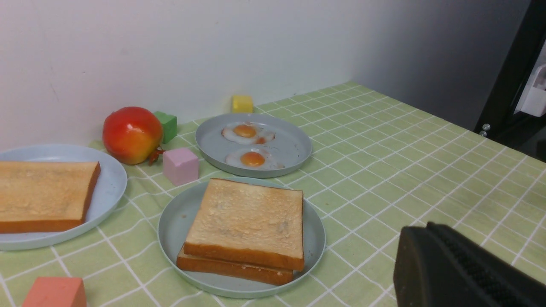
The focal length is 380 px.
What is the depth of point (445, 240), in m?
0.102
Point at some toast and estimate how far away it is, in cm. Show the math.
Pixel: (247, 226)
Edge pixels: (196, 216), (302, 231)
Size in pixels = √((302 − 196)² + (231 − 216)²) = 107 px
True size ≈ 11.1 cm
Depth = focal length × true size / size in pixels = 380 × 11.1 / 107 = 39.4 cm
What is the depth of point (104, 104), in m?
0.554
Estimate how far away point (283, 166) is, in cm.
57.9
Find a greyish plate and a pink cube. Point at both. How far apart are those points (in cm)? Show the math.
Greyish plate: at (291, 146), depth ≈ 64.2 cm
Pink cube: at (181, 160), depth ≈ 50.1 cm
Offset in the image plane ≈ 15.1 cm
Depth offset = 64.2 − 50.1 = 14.1 cm
Total distance = √(offset in the image plane² + depth offset²) = √(15.1² + 14.1²) = 20.7 cm
